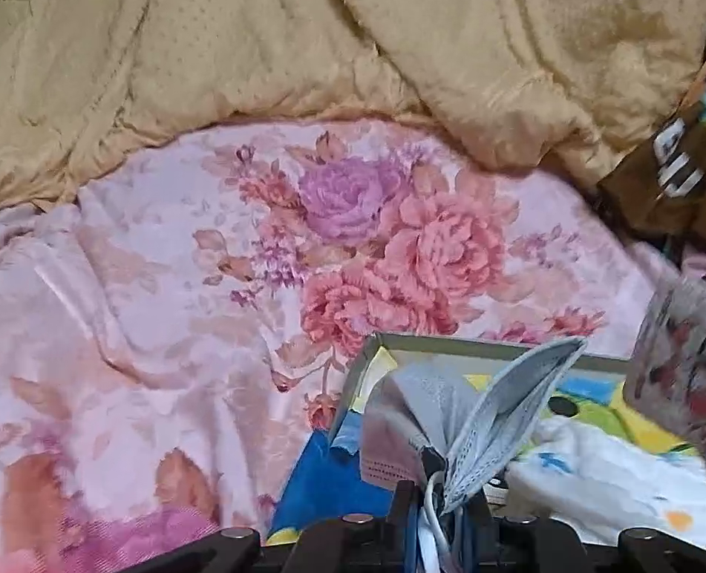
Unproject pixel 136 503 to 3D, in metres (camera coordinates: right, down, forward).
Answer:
(-0.124, 0.115, 0.276)

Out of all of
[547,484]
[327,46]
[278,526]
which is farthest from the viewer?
[327,46]

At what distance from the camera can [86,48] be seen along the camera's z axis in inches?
27.64

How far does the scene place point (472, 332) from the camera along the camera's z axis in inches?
19.90

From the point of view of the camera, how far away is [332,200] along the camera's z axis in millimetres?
595

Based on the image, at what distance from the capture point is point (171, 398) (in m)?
0.358

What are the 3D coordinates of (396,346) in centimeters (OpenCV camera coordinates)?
(3.4, 4.7, 43.4)

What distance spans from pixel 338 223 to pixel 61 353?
318 mm

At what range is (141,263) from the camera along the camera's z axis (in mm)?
492

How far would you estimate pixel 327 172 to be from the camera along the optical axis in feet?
2.020

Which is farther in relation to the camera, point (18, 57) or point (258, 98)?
point (18, 57)

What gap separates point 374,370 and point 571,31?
0.657 meters

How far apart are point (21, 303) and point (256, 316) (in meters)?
0.201

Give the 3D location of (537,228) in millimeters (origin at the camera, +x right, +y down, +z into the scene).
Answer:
(207, -70, 607)

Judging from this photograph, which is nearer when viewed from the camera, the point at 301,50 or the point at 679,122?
the point at 679,122

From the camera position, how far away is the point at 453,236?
590 mm

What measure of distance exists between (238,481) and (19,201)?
0.460m

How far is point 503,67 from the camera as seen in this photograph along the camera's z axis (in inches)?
29.18

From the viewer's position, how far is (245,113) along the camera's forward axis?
0.644 m

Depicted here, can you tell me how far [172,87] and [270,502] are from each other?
542mm

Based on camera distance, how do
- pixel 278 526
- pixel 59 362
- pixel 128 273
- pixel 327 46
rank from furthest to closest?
pixel 327 46 → pixel 128 273 → pixel 59 362 → pixel 278 526

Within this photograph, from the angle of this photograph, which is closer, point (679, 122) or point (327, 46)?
point (679, 122)

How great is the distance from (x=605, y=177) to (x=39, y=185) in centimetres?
65.3
